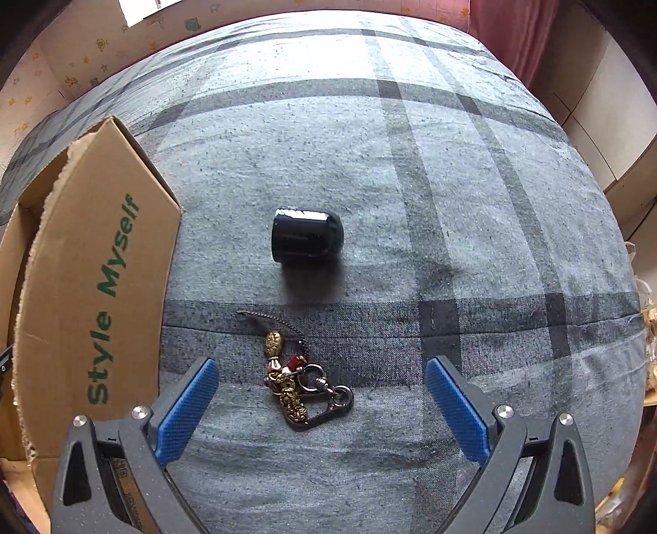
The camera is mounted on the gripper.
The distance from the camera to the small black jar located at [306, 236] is 14.5 centimeters.
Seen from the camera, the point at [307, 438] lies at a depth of 13.4 centimeters.
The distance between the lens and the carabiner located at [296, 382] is 14.4 centimeters.
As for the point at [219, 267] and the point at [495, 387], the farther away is the point at [219, 267].
